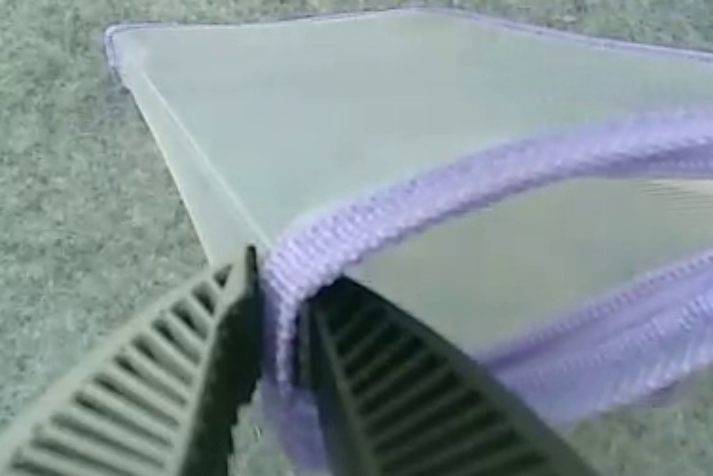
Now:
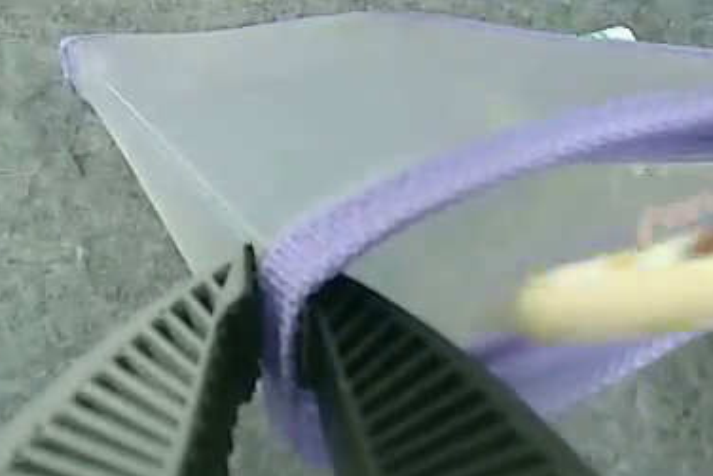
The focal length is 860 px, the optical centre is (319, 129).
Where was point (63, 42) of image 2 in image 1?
moved
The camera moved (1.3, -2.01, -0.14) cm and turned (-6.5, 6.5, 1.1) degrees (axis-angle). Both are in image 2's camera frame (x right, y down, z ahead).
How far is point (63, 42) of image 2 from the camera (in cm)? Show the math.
Match in image 1: it moved, so can't triangulate
Estimated depth ≈ 26.4 cm
